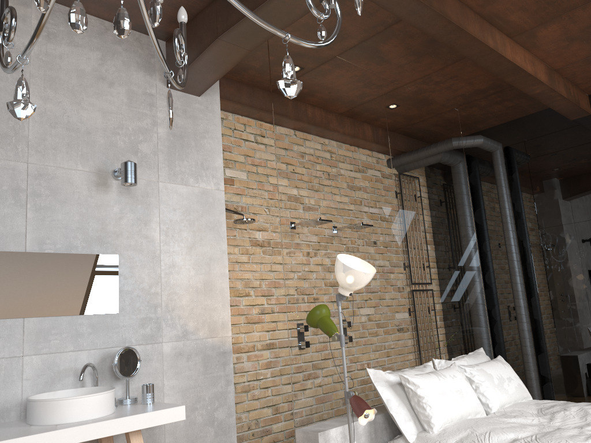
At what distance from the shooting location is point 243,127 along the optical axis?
490 centimetres

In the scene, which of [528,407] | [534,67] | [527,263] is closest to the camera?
[528,407]

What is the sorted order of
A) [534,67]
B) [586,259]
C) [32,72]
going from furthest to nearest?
[586,259] > [534,67] > [32,72]

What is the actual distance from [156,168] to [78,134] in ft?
1.87

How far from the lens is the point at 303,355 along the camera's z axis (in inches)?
137

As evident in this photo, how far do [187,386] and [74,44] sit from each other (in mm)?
2441

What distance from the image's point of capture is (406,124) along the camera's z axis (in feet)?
16.2

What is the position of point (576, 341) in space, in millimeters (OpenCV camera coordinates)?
(3028, 1291, 5519)

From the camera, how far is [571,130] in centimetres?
572

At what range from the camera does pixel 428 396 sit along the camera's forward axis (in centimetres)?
340

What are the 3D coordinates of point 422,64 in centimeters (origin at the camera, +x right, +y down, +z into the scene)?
(115, -142, 463)

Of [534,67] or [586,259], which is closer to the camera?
[534,67]

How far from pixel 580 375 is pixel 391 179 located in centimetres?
310

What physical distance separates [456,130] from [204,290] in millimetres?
3446

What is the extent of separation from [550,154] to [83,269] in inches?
202

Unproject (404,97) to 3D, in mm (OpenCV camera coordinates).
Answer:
(1064, -1217, 5007)

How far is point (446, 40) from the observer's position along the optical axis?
381 centimetres

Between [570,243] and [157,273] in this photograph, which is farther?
[570,243]

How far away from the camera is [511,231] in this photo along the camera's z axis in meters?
5.89

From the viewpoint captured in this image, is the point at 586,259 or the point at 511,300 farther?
the point at 511,300

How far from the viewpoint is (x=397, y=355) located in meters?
4.18

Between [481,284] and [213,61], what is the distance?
11.7ft

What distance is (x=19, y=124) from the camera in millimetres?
3087
